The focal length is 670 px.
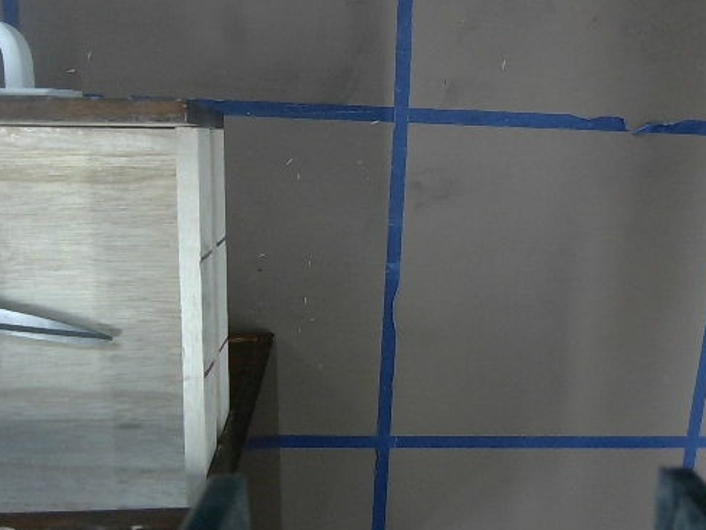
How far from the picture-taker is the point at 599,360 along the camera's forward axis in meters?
0.486

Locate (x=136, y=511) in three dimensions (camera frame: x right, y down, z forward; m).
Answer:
(-0.096, 0.110, 0.308)

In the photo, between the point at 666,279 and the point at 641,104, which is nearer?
the point at 641,104

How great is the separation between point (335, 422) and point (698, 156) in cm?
31.8

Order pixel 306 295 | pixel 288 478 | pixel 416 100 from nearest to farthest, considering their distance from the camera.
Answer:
pixel 416 100, pixel 306 295, pixel 288 478

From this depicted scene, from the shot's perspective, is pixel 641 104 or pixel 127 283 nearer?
pixel 127 283

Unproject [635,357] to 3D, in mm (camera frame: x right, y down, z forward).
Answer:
(209, 68, 486)

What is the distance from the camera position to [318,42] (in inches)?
16.75

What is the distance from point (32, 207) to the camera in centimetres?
33.7

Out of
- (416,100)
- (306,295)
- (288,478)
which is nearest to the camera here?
(416,100)

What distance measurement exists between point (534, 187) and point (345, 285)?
14.7 centimetres

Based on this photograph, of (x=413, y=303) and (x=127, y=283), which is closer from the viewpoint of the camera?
(x=127, y=283)

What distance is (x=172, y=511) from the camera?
1.015ft

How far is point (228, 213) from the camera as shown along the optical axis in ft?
1.490

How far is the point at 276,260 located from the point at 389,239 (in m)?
0.078

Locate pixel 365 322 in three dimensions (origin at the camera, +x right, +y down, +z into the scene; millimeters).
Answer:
(9, 41, 476)

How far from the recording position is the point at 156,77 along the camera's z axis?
0.430 metres

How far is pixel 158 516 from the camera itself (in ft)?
0.999

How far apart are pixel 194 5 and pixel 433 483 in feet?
1.231

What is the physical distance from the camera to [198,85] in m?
0.432

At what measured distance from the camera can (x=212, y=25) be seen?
1.386 feet

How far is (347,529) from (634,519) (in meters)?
0.226

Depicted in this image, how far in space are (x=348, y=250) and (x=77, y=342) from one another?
0.184m
